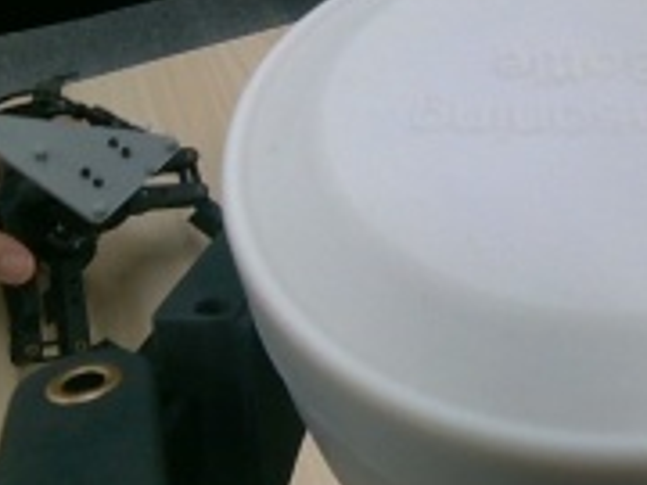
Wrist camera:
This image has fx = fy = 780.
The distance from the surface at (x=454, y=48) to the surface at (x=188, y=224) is 47.4 centimeters.
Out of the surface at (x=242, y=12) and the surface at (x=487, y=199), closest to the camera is the surface at (x=487, y=199).
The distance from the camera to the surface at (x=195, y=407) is 7.9 centimeters.
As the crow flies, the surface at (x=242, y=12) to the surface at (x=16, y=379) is 130.7 centimeters.
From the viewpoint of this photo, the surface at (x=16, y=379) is 46.9 centimeters away.
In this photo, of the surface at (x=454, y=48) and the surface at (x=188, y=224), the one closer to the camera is the surface at (x=454, y=48).
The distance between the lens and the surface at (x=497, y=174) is 6.1 centimeters.
